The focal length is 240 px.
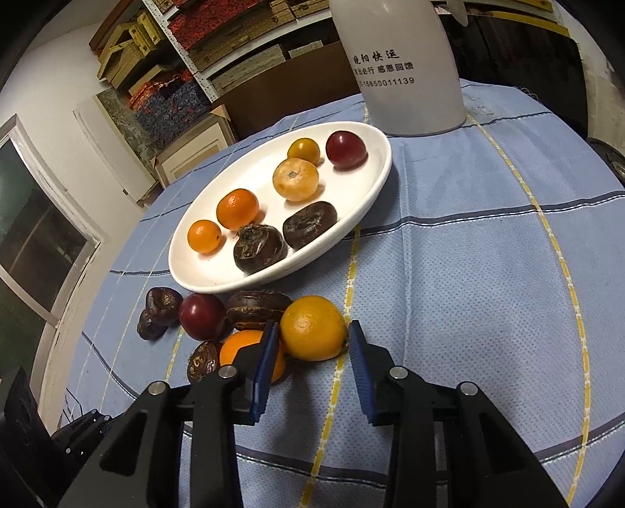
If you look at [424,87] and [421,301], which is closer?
[421,301]

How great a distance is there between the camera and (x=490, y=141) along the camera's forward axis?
7.25 inches

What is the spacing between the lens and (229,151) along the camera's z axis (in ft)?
1.696

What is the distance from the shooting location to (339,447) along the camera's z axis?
9.8cm

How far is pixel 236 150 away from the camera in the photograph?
493mm

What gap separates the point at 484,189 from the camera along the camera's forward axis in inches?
6.10

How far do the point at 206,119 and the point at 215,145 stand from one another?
15.7cm

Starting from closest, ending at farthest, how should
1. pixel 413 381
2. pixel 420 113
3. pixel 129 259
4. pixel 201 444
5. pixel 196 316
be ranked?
pixel 201 444, pixel 413 381, pixel 196 316, pixel 420 113, pixel 129 259

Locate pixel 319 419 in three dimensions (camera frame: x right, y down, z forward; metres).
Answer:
(0.003, 0.084, 0.112)

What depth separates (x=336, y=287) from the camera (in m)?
0.162

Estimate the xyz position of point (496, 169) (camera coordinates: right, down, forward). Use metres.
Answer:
(0.167, -0.089, 0.160)

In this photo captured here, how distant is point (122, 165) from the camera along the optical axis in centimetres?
102.6

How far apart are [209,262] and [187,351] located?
9.3 centimetres

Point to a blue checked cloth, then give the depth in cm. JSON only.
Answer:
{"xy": [469, 254], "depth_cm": 13.2}

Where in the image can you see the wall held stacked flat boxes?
(250, 63)

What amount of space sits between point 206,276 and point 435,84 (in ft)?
1.046

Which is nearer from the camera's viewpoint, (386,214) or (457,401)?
(457,401)

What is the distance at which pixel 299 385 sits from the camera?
0.130m

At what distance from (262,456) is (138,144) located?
1.744 meters
